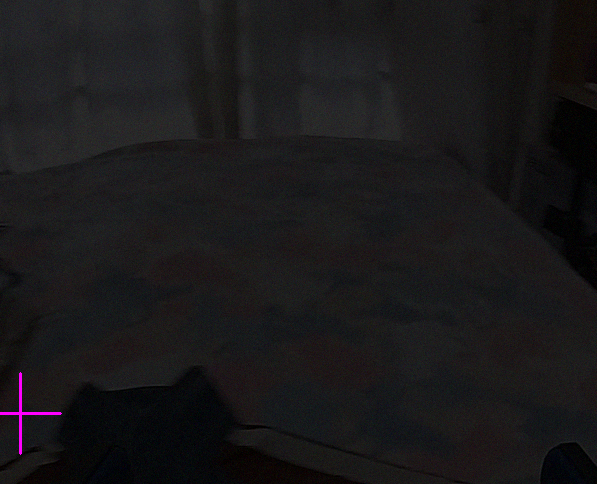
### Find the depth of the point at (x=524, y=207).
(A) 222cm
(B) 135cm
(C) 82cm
(B)

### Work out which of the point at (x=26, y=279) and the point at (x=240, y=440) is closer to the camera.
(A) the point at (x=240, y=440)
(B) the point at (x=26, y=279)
(A)

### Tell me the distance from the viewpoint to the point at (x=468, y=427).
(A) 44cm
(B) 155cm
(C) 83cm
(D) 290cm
(A)

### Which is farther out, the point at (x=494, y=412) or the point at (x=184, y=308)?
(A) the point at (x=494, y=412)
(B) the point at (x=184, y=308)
(B)

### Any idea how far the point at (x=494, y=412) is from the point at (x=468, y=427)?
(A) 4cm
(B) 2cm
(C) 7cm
(A)

